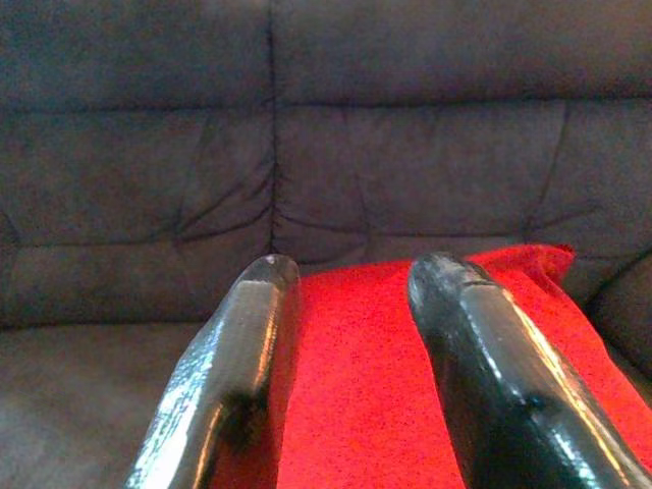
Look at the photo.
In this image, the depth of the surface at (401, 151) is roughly 54.2 centimetres.
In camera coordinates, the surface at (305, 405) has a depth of 34.3 centimetres.
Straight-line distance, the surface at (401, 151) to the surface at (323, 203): 12.3 centimetres.
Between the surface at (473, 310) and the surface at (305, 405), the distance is 30.6 centimetres.
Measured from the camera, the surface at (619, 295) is 54.5 centimetres away.
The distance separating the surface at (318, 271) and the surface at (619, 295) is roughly 39.9 centimetres.
